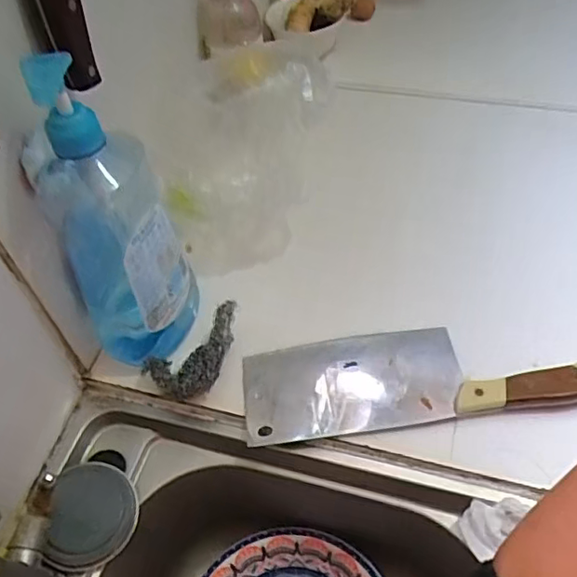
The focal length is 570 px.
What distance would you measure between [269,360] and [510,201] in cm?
44.7

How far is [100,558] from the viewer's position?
46.0 cm

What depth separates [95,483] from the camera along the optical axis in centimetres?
48.1

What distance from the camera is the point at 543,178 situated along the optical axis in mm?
778

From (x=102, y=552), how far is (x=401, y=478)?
0.818ft

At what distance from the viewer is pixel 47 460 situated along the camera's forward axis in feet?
1.635

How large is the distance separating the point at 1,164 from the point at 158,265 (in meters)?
0.142

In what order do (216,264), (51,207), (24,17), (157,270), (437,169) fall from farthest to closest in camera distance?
1. (437,169)
2. (216,264)
3. (157,270)
4. (51,207)
5. (24,17)

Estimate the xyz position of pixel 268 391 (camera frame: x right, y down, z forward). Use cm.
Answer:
(-1.8, 9.2, 51.0)

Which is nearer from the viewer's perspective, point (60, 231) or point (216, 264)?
point (60, 231)

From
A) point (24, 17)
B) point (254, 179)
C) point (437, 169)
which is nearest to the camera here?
point (24, 17)

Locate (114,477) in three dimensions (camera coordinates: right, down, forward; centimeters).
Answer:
(-14.7, 16.0, 48.4)

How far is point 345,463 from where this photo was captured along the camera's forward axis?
481 millimetres

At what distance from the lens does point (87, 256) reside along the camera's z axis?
449 mm

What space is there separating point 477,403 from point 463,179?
37.4 cm

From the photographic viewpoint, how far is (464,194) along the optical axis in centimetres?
77.2

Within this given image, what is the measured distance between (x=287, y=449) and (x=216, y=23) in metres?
0.432

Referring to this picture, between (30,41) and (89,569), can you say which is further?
(89,569)

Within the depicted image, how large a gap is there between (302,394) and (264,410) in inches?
1.44

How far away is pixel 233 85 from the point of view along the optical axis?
1.683 ft

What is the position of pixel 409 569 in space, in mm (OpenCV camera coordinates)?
(116, 268, 548)

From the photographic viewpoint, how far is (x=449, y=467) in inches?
18.24
